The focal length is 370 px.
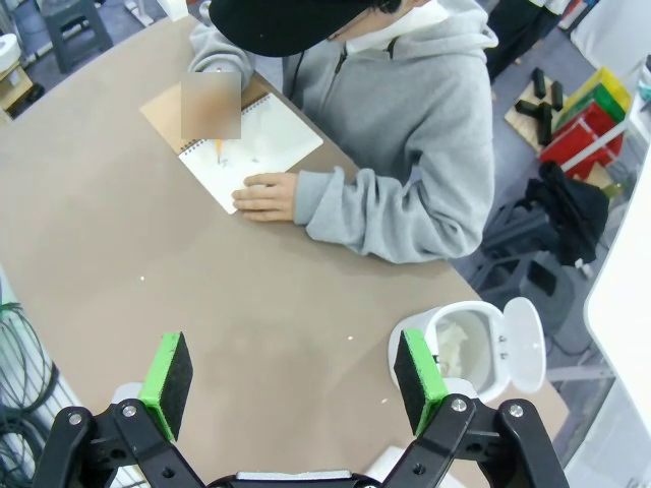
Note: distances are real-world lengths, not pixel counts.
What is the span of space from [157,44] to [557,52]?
124.94 inches

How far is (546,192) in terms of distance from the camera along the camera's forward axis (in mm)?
1264

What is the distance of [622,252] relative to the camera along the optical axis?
0.699 m

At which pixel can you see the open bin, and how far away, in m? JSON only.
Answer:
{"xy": [463, 351], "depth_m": 0.502}

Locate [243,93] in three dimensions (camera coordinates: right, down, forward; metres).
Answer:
(-0.152, -0.292, 0.628)

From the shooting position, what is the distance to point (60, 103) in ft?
1.844

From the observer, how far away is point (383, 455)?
0.492 meters

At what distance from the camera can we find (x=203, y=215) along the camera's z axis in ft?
1.820

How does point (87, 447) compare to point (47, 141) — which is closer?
point (87, 447)

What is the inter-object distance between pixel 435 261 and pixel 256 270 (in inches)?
11.53

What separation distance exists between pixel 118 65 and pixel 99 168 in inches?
9.78

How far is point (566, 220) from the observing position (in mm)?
1241

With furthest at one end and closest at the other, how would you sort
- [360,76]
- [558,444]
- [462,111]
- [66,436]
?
1. [558,444]
2. [360,76]
3. [462,111]
4. [66,436]

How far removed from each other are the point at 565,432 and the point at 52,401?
2153 millimetres

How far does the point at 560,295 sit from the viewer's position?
121.1 cm

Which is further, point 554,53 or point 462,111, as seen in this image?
point 554,53

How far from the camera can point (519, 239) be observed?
56.81 inches

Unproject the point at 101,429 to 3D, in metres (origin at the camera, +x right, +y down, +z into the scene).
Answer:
(-0.067, 0.053, 0.086)
